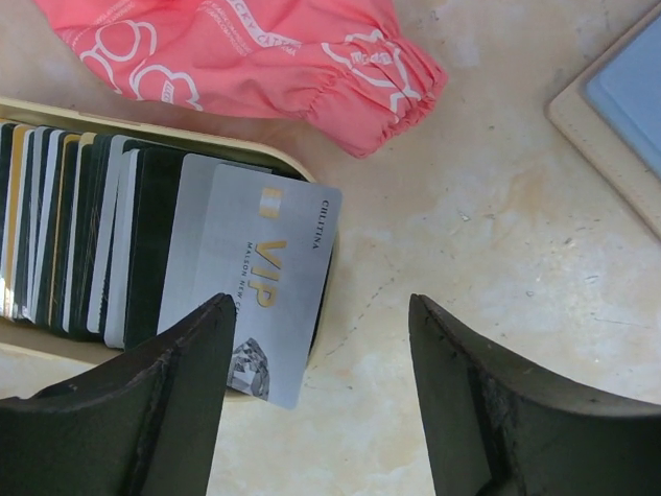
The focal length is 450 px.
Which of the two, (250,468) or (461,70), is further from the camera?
(250,468)

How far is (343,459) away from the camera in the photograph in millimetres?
225

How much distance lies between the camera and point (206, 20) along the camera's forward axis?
147mm

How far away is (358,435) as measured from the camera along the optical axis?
222mm

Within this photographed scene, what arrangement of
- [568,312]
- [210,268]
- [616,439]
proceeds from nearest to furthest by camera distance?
1. [616,439]
2. [210,268]
3. [568,312]

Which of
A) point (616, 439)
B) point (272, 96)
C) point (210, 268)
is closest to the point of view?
point (616, 439)

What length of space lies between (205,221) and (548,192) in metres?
0.148

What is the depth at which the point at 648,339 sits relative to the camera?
8.06 inches

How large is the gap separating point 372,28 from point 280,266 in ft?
0.286

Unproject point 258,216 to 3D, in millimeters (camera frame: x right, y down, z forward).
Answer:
(-27, -12, 170)

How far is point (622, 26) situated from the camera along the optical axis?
0.622ft

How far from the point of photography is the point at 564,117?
0.629 feet

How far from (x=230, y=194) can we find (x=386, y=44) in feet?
0.255

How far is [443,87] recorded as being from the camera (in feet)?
0.603

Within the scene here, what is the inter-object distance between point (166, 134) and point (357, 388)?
5.65 inches

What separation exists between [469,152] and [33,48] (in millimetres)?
210

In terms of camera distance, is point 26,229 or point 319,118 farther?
point 26,229

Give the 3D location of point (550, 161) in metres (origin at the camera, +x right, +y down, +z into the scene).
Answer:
(0.096, -0.038, 0.199)

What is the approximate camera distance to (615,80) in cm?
18.1

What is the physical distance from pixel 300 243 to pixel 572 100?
131mm

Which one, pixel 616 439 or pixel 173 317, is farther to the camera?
pixel 173 317

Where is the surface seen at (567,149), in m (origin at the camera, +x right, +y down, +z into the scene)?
(0.103, -0.043, 0.197)

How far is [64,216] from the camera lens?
0.187 metres
